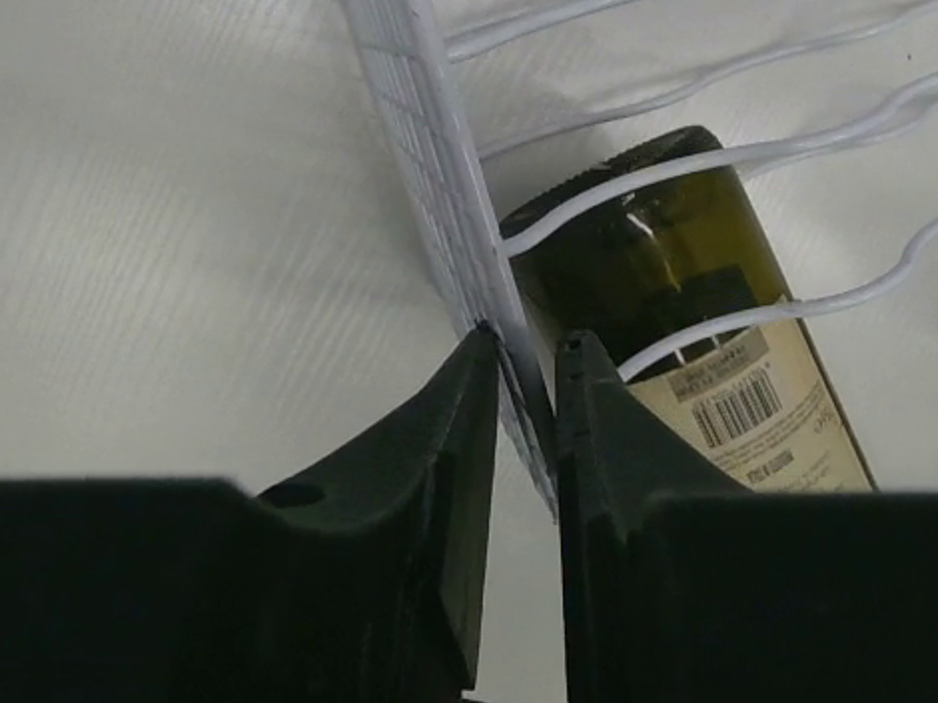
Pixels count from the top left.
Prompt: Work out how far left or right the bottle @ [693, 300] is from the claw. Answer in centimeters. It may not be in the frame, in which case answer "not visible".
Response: Right 4 cm

